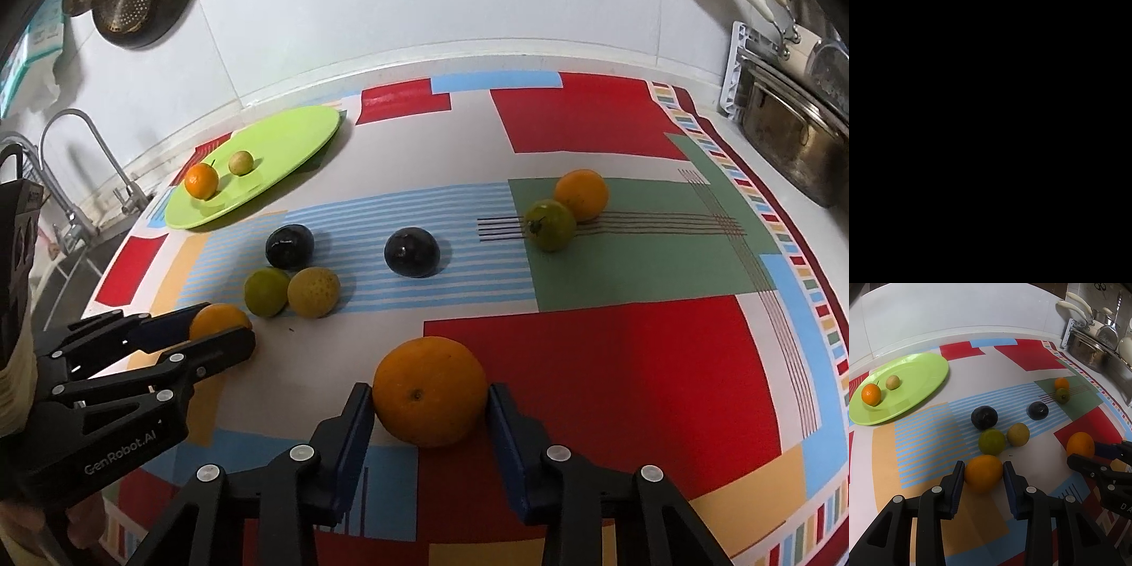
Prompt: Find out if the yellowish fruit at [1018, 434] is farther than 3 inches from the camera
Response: Yes

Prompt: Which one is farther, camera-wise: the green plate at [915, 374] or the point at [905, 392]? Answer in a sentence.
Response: Depth comparison of the green plate at [915, 374] and the point at [905, 392]: the farther is the green plate at [915, 374].

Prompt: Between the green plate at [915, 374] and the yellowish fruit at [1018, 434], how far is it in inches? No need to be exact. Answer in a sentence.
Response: A string stretched from the yellowish fruit at [1018, 434] to the green plate at [915, 374] would measure 9 inches.

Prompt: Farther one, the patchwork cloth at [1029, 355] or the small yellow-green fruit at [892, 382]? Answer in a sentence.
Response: As for the patchwork cloth at [1029, 355] and the small yellow-green fruit at [892, 382], the farther away is the patchwork cloth.

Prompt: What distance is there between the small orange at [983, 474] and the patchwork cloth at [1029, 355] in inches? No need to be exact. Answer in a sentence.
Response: From the small orange at [983, 474] to the patchwork cloth at [1029, 355] it is 14 inches.

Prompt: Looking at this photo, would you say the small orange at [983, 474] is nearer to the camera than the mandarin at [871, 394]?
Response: Yes

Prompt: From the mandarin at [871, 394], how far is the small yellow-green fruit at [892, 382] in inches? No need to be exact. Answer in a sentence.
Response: A string stretched from the mandarin at [871, 394] to the small yellow-green fruit at [892, 382] would measure 2 inches.

